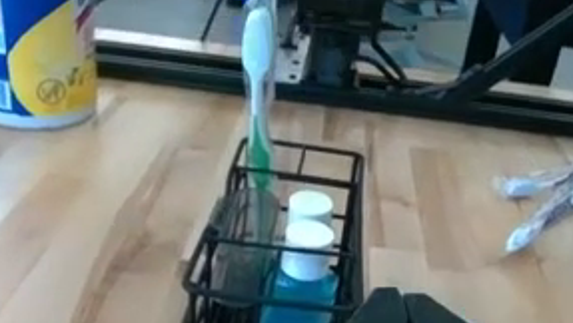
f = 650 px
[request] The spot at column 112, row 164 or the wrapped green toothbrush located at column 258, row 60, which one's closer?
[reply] The wrapped green toothbrush located at column 258, row 60 is nearer the lens.
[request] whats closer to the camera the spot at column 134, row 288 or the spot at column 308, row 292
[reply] the spot at column 308, row 292
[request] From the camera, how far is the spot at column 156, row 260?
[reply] The depth is 18.9 inches.
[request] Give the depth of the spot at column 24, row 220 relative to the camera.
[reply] Approximately 20.1 inches.
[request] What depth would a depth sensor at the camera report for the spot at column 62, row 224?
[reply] The depth is 20.1 inches.
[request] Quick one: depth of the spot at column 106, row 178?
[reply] Looks like 22.9 inches.
